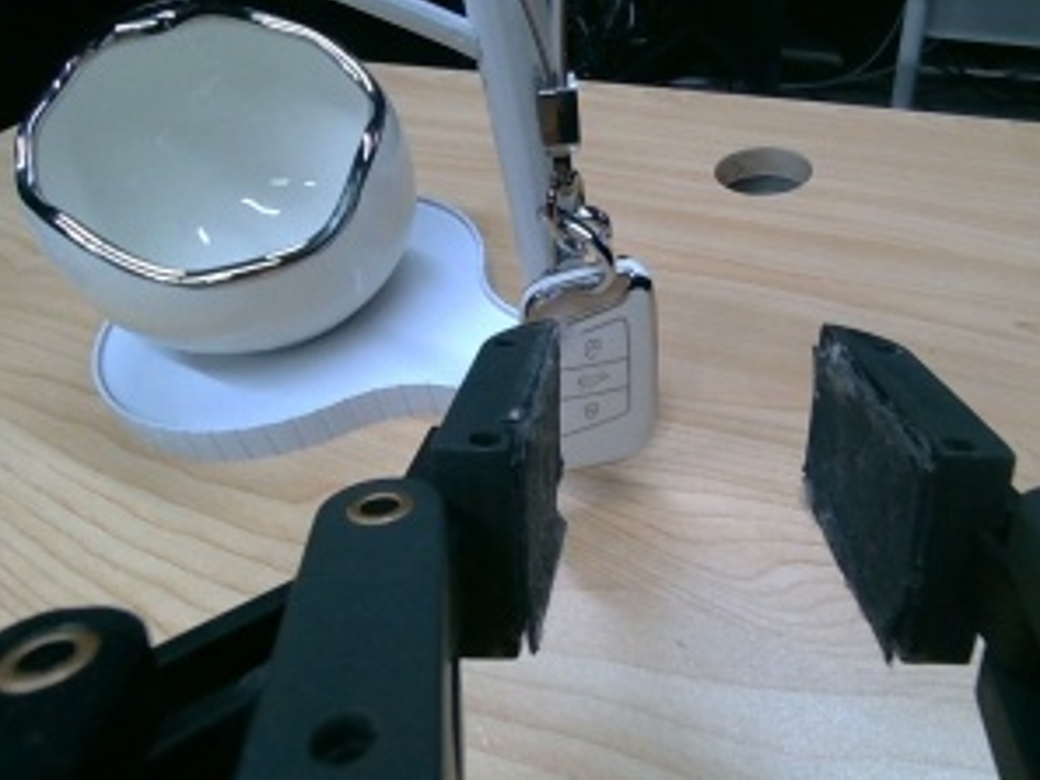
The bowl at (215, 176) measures 13 cm across.
